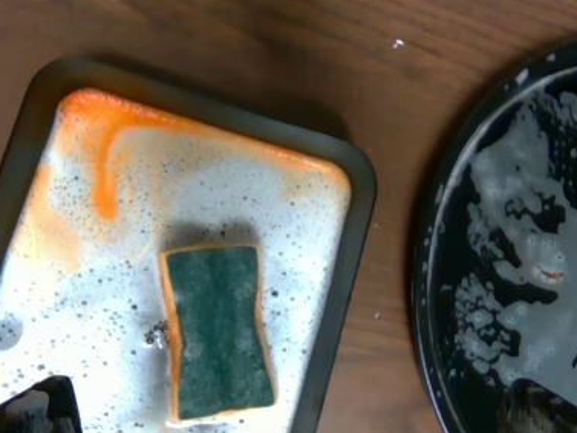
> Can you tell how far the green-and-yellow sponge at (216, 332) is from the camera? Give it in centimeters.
Around 25.7 centimeters.
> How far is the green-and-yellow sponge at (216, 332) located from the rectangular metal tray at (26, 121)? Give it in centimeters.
Around 15.1 centimeters.
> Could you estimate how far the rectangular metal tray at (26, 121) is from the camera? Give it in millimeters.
Around 265 millimeters.
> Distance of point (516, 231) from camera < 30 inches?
Yes.
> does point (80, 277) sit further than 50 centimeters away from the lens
No.
